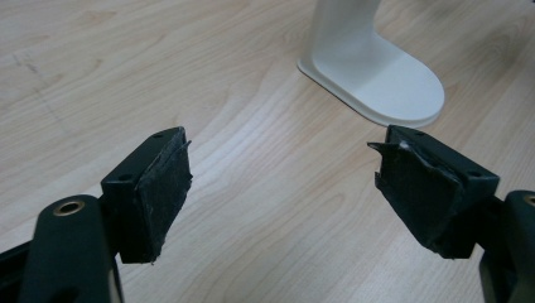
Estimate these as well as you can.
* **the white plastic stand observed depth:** 26.3 cm.
